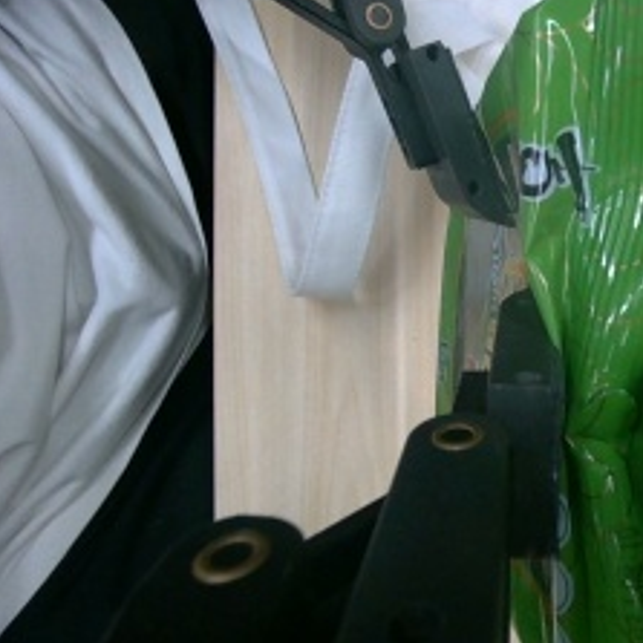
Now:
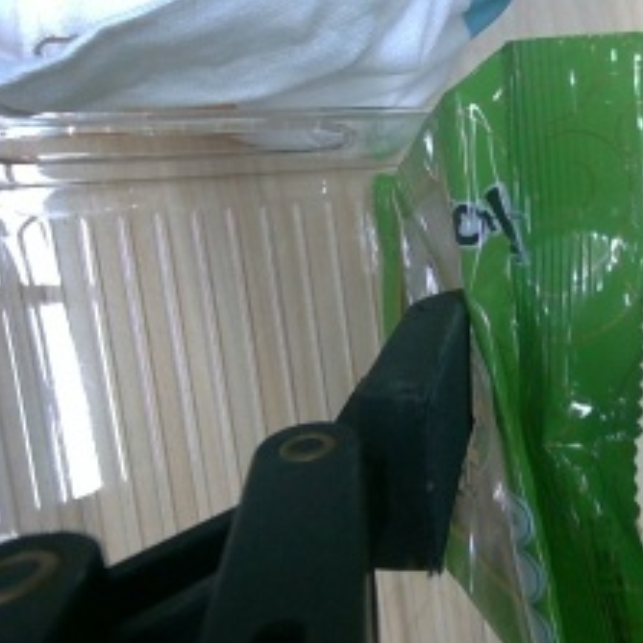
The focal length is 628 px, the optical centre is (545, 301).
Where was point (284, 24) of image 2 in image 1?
out of view
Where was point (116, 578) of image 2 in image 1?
on the gripper
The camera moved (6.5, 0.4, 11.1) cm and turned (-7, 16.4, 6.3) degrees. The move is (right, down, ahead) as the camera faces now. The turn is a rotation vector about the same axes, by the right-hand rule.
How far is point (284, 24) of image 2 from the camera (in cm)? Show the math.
Match in image 1: out of view, so can't triangulate
Depth ≈ 12.4 cm
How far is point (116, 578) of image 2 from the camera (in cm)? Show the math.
Match in image 1: it moves with the camera, so can't triangulate
Depth ≈ 6.1 cm
